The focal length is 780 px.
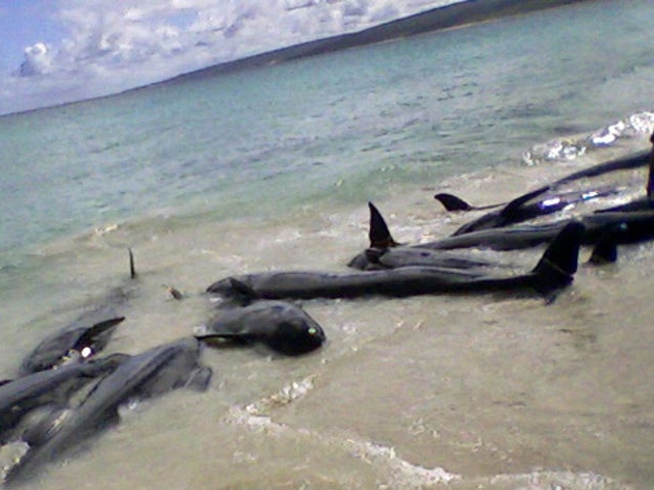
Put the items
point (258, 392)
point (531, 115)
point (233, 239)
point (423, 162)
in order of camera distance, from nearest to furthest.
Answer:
point (258, 392)
point (233, 239)
point (423, 162)
point (531, 115)

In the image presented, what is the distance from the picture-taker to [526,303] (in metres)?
7.87

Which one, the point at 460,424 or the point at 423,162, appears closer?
the point at 460,424

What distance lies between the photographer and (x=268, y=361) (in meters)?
7.58

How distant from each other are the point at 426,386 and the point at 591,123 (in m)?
17.0

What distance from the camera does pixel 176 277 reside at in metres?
12.3

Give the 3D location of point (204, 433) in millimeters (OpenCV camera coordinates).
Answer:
(-984, 1514, 6252)

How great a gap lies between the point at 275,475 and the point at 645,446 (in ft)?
7.78

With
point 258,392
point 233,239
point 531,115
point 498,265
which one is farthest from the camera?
point 531,115

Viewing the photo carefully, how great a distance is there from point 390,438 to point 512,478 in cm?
107

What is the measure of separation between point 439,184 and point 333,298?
818 centimetres

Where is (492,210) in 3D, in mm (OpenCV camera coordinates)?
(2709, -571, 12742)

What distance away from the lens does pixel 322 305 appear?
354 inches

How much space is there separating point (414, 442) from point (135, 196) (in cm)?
2009

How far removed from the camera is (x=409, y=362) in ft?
22.9

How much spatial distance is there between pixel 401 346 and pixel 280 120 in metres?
36.2

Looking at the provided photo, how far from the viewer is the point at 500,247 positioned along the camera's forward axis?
9.86 metres

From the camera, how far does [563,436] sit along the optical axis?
5022 millimetres

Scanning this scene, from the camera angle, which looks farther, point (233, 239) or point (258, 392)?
point (233, 239)

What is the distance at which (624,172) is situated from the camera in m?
13.9

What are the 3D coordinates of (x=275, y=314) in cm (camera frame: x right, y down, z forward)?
(-54, 71, 803)

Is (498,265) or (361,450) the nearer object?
(361,450)

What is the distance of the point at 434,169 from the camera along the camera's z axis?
18688 millimetres
